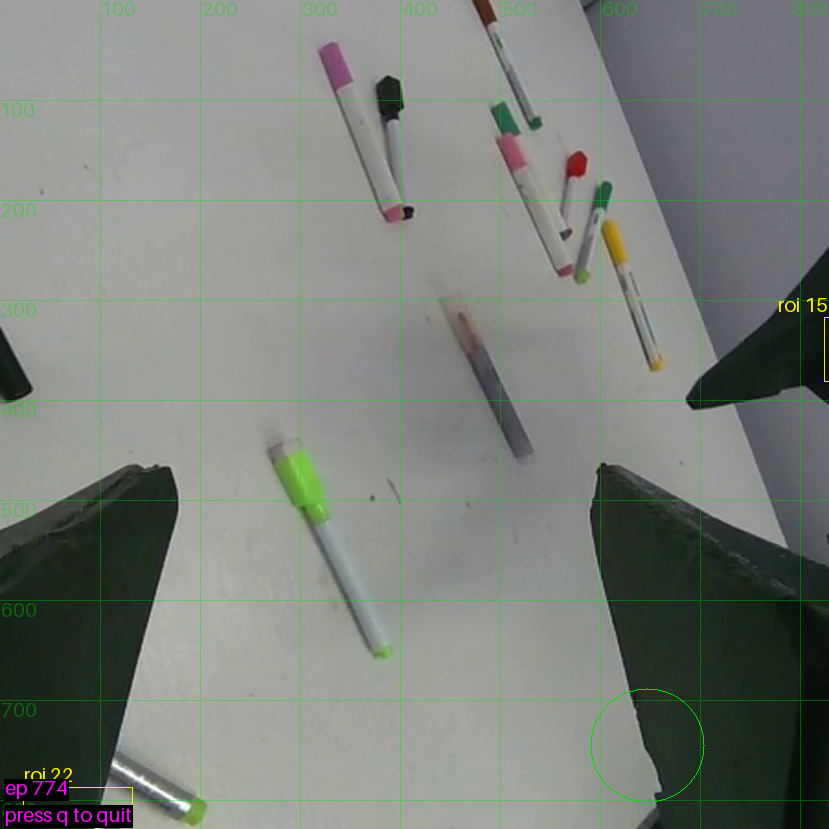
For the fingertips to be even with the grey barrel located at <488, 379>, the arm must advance 22.0 cm.
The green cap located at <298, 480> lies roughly 19.0 cm from the fingertips.
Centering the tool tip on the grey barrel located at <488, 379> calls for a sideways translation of 6.7 cm to the right.
